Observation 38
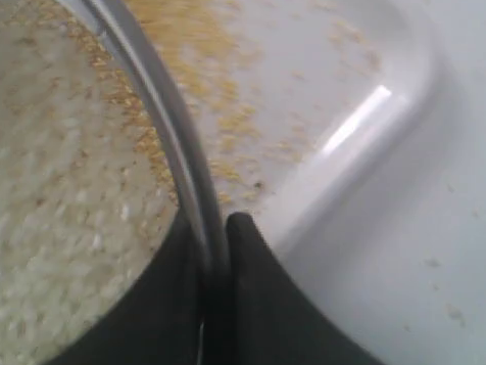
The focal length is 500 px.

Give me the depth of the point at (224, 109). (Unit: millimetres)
about 197 millimetres
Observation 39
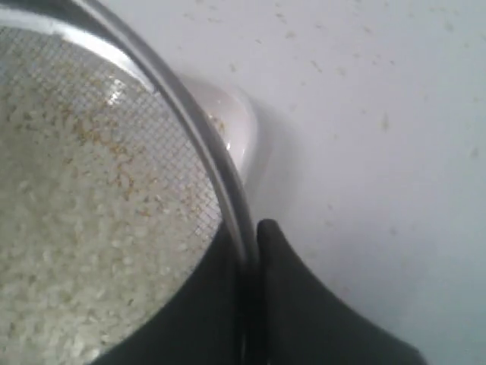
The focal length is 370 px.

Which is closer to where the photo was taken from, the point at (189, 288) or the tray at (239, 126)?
the point at (189, 288)
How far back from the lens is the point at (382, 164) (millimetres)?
about 192 millimetres
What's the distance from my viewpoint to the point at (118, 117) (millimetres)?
about 129 millimetres
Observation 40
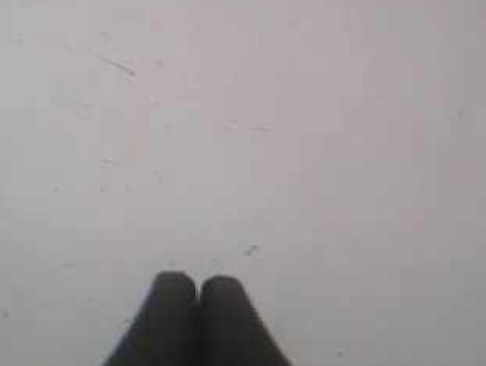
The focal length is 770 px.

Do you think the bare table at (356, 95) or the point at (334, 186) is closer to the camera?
the point at (334, 186)
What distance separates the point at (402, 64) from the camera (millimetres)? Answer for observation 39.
about 197 millimetres
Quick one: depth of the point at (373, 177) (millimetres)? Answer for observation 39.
about 192 millimetres
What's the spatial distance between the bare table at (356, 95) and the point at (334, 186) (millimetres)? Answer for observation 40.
about 86 millimetres
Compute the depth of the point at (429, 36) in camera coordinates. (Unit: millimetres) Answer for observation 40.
about 519 millimetres
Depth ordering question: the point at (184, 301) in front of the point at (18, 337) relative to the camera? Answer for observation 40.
yes
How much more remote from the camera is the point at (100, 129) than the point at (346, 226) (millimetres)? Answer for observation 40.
about 59 millimetres
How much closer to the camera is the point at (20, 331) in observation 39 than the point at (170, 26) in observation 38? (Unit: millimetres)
67 millimetres
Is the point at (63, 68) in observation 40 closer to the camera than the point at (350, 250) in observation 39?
no
